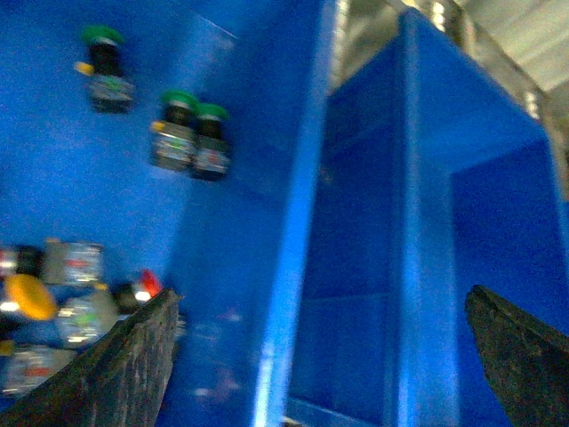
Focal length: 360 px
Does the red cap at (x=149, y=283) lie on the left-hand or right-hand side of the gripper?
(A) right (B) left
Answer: (B)
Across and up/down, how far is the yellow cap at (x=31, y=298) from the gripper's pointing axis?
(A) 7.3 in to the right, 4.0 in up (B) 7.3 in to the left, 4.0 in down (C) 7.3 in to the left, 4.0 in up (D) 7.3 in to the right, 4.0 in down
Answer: (B)
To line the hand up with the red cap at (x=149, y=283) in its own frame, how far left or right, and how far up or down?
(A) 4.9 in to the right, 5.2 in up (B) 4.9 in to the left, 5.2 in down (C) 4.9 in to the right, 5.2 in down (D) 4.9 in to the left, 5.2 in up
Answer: (B)
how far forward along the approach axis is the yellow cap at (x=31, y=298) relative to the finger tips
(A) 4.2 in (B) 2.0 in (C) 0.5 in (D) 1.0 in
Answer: (A)
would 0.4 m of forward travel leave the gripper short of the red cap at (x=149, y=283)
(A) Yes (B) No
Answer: (B)
